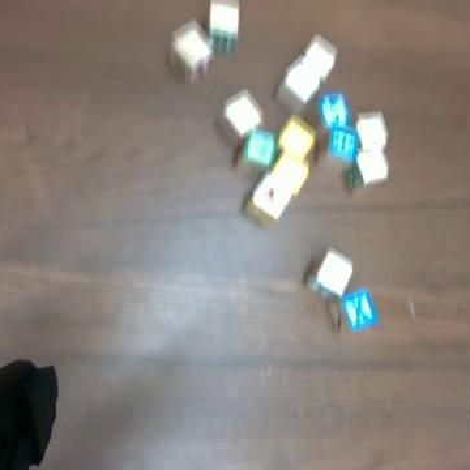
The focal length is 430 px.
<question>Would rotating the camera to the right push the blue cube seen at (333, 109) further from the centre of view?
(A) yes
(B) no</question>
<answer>(B)</answer>
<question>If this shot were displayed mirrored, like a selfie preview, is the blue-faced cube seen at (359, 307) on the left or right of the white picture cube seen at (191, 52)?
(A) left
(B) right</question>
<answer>(A)</answer>
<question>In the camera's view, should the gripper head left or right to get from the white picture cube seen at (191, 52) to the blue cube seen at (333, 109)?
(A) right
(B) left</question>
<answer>(A)</answer>
